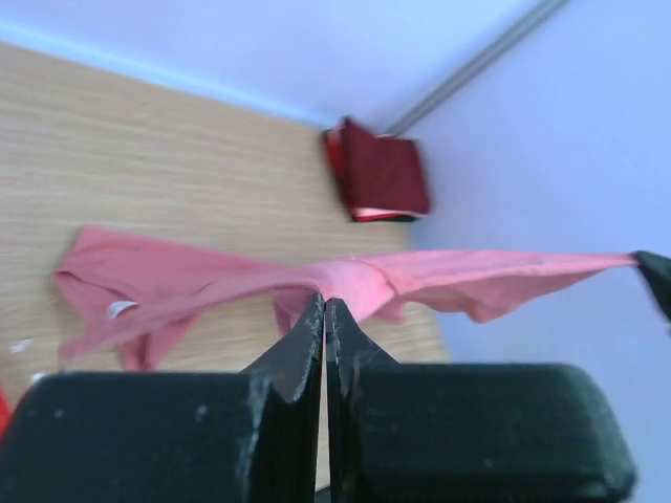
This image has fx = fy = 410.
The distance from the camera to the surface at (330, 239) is 82.7 centimetres.
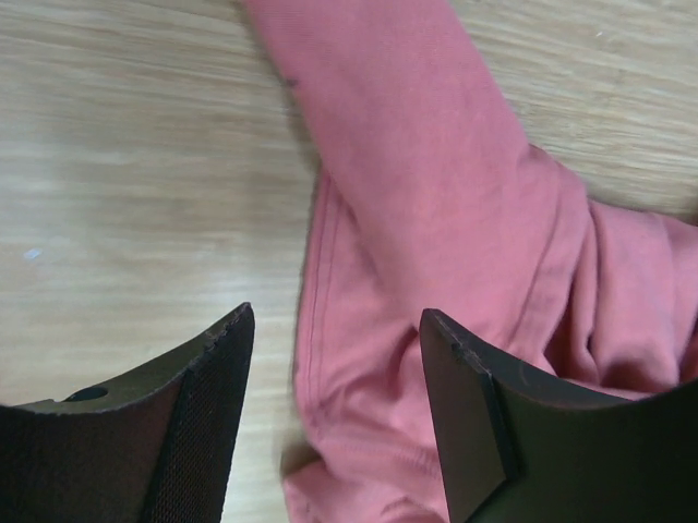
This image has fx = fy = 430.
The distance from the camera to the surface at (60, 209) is 16.0 centimetres.
